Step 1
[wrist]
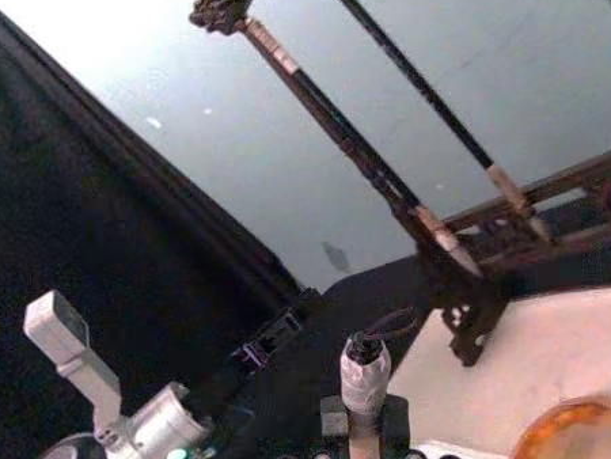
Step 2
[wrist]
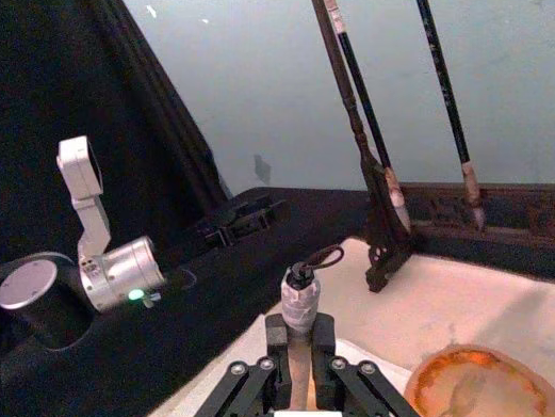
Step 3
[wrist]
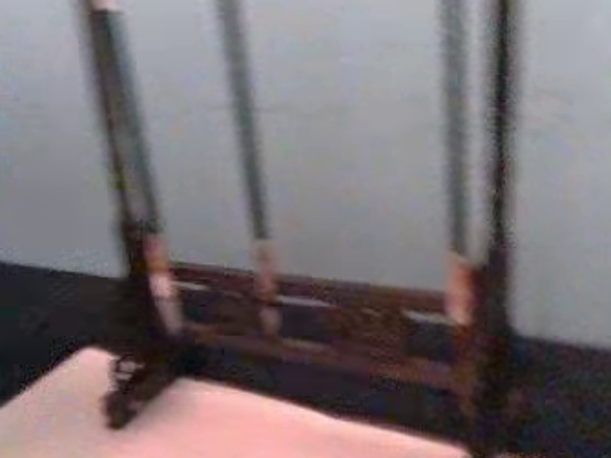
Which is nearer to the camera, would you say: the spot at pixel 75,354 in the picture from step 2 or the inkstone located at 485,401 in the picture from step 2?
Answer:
the inkstone located at 485,401 in the picture from step 2
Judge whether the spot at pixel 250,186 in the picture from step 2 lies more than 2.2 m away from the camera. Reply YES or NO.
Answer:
NO
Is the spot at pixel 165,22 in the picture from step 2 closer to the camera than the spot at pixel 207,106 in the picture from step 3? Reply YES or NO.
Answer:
NO
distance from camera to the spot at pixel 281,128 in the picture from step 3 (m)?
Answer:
0.607 m
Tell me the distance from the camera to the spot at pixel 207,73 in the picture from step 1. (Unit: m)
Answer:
0.800 m
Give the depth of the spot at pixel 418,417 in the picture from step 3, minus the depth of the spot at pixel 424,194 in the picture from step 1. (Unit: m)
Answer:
-0.213 m
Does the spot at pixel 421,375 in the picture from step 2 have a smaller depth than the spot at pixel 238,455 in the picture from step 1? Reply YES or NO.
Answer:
YES
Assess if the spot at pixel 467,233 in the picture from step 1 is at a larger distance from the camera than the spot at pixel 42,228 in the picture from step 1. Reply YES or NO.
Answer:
NO
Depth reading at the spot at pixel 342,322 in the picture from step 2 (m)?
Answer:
0.451 m
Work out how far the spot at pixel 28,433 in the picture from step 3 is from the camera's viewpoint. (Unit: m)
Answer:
0.505 m
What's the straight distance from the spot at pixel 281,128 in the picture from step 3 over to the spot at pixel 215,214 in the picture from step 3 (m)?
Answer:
0.117 m
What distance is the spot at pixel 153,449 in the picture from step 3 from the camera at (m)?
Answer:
0.468 m
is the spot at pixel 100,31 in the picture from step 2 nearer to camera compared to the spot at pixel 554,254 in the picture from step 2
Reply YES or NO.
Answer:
NO
